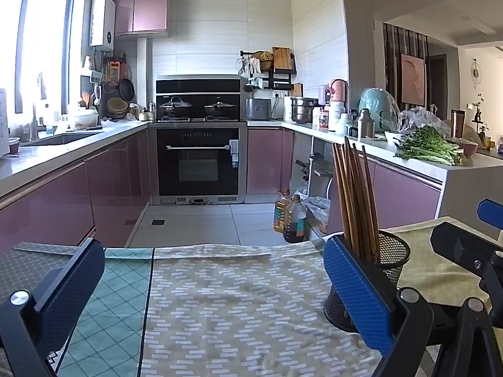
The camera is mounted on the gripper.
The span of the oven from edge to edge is 2.8 ft.
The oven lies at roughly 8.3 ft from the camera.
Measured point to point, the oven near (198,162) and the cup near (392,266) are 7.7 ft apart.
